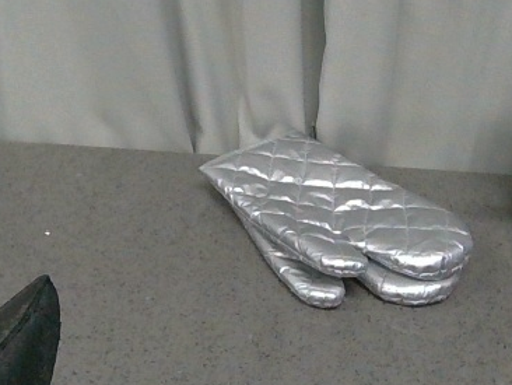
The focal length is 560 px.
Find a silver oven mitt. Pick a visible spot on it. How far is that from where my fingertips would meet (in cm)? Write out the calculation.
Where the fingertips would meet: pixel (289, 287), depth: about 10.2 cm
Silver oven mitt: pixel (322, 209), depth: about 55.9 cm
Forward = object depth - fingertip depth = 55.9 - 10.2 = 45.7 cm
Right of the fingertips: about 7.9 cm
Down from the fingertips: about 0.5 cm
Distance = sqrt(forward^2 + right^2 + down^2) = sqrt(45.7^2 + 7.9^2 + 0.5^2) = 46.4 cm
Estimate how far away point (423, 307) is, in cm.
49.9
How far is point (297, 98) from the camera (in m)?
0.653
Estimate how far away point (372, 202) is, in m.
0.563
